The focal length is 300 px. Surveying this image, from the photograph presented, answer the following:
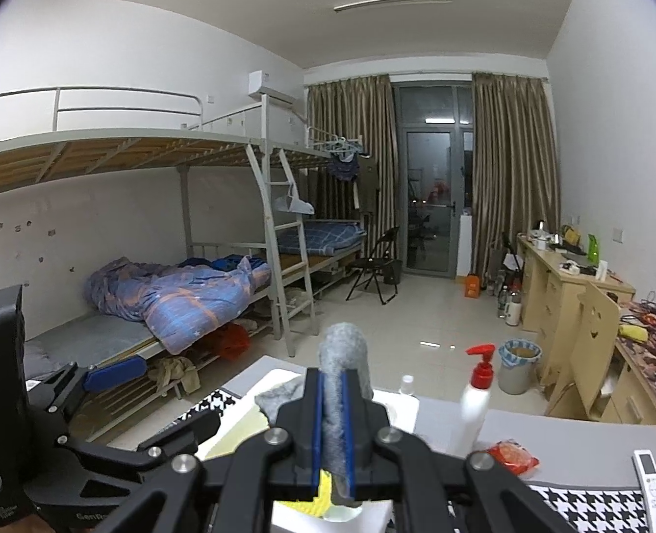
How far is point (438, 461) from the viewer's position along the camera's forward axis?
6.4 cm

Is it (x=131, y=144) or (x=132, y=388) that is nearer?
(x=131, y=144)

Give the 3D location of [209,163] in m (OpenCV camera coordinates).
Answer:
(-1.078, -0.968, 2.494)

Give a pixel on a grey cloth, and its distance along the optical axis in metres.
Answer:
(342,357), 0.125 metres

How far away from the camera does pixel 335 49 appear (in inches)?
126.34

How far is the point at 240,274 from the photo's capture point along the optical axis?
5.531ft

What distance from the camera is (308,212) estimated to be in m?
2.071

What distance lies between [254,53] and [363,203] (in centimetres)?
237.8

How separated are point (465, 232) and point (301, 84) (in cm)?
308.0

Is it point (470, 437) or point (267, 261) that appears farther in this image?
point (267, 261)

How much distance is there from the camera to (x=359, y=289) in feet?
11.224

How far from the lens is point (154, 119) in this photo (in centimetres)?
204.1

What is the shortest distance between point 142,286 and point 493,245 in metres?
3.514

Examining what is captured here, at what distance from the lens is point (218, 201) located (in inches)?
110.67

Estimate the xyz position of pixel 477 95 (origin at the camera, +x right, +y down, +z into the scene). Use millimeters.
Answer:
(1788, -2144, 2905)

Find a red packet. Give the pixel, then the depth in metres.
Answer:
(512, 456), 0.302 metres

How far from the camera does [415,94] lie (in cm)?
341.1

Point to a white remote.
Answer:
(649, 475)

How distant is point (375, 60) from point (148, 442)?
4435 mm

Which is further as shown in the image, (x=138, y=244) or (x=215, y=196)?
(x=215, y=196)
